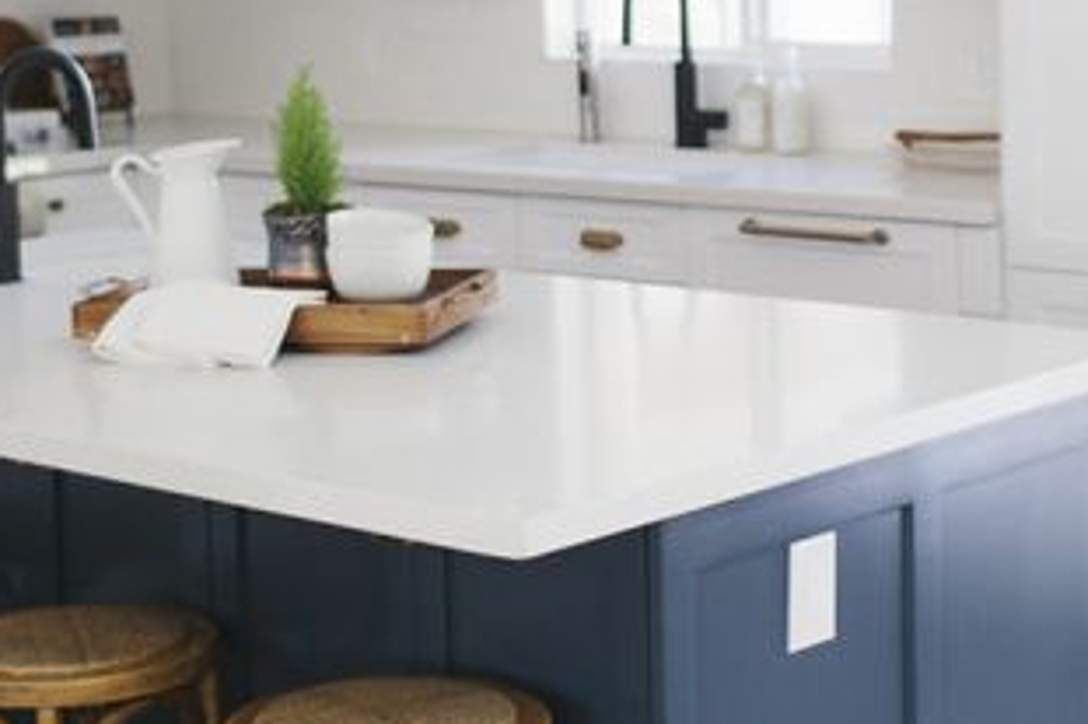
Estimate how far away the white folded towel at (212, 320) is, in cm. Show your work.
Endpoints: (108, 317), (288, 334)
Actual size ≈ 23.9 cm
Size in the image = √((288 − 108)² + (334 − 317)²) = 181 px
Focal length ≈ 2790 px
Depth = focal length × actual size / size in the image = 2790 × 23.9 / 181 = 368.4 cm
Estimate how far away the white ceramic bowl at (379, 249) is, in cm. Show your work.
Endpoints: (324, 255), (434, 254)
Actual size ≈ 15.0 cm
Size in the image = √((434 − 324)² + (255 − 254)²) = 110 px
Depth = focal length × actual size / size in the image = 2790 × 15.0 / 110 = 380.5 cm
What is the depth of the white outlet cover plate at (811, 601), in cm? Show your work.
Endpoints: (811, 535), (811, 651)
Actual size ≈ 13.2 cm
Size in the image = 651 − 535 = 116 px
Depth = focal length × actual size / size in the image = 2790 × 13.2 / 116 = 317.5 cm
